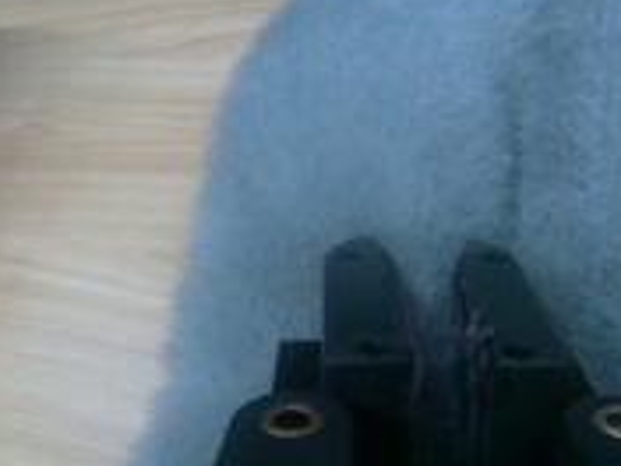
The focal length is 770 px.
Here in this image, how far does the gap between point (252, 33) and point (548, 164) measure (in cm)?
24.3

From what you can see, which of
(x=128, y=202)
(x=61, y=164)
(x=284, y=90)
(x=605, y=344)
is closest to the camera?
(x=605, y=344)

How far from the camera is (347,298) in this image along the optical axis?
89 millimetres

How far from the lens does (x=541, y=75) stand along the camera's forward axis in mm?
134

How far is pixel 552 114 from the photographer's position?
5.07 inches

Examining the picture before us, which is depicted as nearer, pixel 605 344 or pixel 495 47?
pixel 605 344

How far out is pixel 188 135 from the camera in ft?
1.015

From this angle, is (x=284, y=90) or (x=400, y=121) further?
(x=284, y=90)

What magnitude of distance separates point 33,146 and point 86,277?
0.080 metres

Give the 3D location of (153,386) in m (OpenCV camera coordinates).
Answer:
(-0.049, 0.048, 0.239)

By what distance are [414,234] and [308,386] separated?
4.8cm

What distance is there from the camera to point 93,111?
1.083ft

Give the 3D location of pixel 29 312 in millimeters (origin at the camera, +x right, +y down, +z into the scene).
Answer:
(-96, 28, 267)

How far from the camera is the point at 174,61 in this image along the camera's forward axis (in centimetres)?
34.2

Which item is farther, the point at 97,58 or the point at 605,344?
the point at 97,58

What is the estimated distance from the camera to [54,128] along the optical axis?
32.7cm

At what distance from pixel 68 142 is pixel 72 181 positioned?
0.078 feet

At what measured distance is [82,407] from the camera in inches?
9.41

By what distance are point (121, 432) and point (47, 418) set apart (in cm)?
2.6

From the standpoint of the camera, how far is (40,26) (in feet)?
1.241

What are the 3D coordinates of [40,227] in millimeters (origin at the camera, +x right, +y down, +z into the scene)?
(-101, -2, 291)

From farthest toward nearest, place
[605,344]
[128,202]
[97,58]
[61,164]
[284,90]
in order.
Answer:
[97,58]
[61,164]
[128,202]
[284,90]
[605,344]
